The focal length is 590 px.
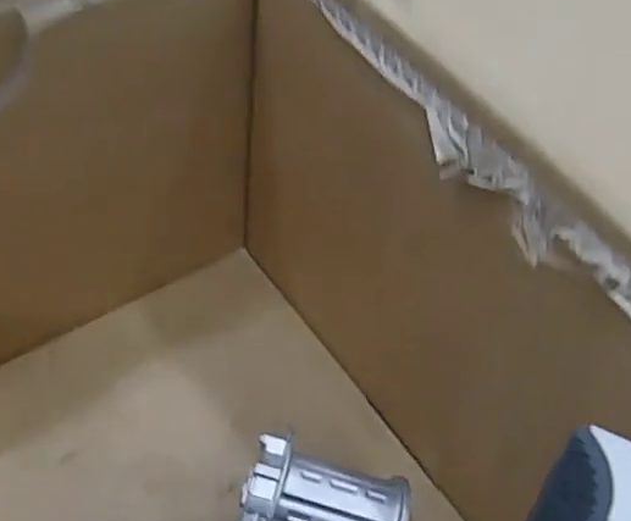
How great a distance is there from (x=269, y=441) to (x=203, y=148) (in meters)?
0.133

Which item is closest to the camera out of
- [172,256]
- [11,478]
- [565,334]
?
[565,334]

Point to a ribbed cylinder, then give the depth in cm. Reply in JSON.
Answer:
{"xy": [321, 514], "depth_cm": 21.1}

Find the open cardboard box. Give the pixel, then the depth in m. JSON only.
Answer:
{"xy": [34, 168], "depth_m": 0.226}

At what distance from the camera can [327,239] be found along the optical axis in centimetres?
26.5

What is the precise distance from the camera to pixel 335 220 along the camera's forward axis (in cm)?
25.5

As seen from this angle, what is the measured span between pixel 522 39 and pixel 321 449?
18.4 centimetres

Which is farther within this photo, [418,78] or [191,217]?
[191,217]

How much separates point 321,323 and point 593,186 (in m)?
0.158

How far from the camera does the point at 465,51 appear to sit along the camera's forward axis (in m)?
0.199

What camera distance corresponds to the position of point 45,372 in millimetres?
279

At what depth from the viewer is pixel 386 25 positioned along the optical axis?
207 mm

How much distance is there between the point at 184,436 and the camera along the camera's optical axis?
0.268 meters

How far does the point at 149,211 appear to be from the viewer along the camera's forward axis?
0.916 feet

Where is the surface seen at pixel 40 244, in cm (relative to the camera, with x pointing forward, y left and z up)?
(24.9, 11.6, 0.6)

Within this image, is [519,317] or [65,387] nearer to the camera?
[519,317]

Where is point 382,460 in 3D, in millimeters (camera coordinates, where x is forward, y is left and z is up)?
(272, -32, -96)

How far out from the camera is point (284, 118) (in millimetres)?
259

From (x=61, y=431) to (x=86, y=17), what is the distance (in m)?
0.172
